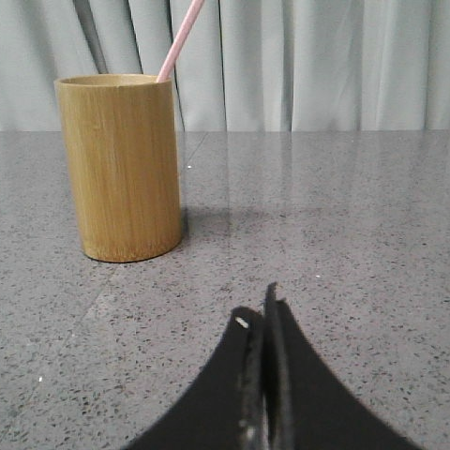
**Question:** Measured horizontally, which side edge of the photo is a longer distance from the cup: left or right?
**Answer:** right

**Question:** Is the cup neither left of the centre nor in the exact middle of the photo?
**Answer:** no

